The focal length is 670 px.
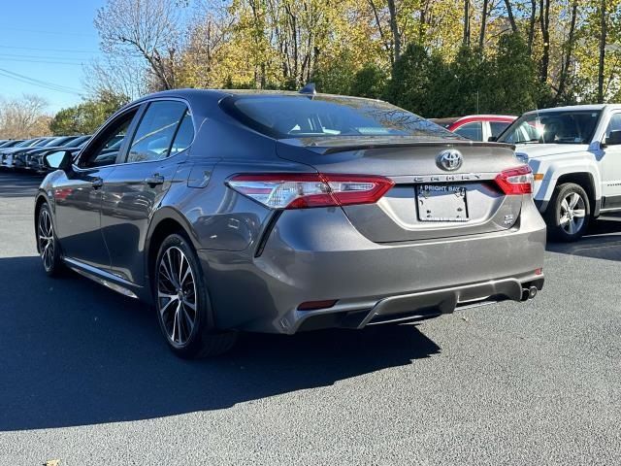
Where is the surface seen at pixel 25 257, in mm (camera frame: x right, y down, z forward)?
(-3328, 289, 7785)

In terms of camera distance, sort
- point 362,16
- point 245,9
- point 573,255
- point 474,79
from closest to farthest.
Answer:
point 573,255, point 474,79, point 245,9, point 362,16

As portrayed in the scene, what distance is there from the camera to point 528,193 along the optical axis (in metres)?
4.07

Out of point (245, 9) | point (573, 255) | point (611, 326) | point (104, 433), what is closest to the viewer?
point (104, 433)

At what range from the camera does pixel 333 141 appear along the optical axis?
3.73 m

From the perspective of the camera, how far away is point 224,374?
13.0 ft

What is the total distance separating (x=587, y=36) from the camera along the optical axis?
22.8m

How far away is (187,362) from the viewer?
4.14m

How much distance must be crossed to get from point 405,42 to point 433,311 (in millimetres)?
28834

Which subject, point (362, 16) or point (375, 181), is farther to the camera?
point (362, 16)

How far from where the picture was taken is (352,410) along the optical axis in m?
3.43

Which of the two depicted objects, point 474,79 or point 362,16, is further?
point 362,16

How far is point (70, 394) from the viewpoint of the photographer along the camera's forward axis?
12.1 feet

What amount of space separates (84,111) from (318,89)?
4041 cm

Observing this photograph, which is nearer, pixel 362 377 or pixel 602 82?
pixel 362 377

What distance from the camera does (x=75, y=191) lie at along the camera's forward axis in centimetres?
571

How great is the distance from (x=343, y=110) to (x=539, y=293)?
8.22 feet

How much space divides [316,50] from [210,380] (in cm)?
2989

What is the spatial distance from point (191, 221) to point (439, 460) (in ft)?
6.21

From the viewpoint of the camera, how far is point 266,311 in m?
3.47

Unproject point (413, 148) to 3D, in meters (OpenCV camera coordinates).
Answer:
(0.56, -0.46, 3.61)

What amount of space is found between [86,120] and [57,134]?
23.0 ft

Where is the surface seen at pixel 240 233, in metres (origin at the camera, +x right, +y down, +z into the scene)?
(-0.37, 0.00, 3.52)
